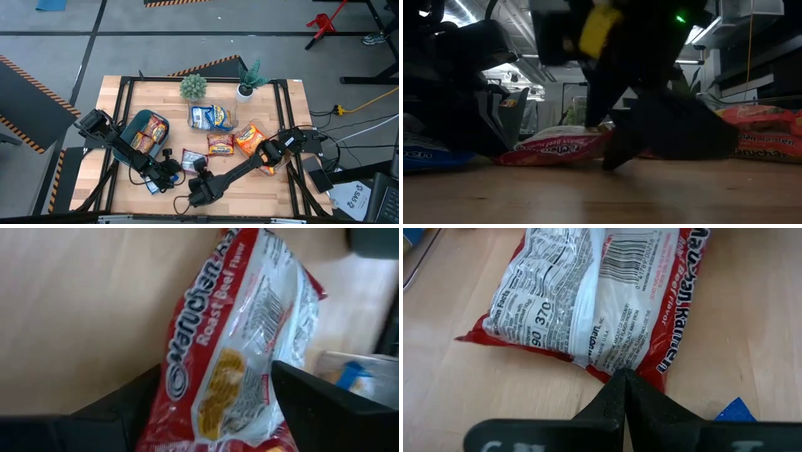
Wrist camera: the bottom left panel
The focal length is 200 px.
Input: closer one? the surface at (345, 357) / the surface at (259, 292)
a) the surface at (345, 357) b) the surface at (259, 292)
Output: b
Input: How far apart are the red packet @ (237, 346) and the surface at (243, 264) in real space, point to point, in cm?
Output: 4 cm
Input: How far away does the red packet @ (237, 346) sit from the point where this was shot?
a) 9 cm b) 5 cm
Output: a
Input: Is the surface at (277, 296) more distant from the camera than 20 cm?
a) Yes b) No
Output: b
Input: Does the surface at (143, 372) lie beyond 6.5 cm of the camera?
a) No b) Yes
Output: b
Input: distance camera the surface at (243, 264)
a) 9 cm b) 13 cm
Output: a
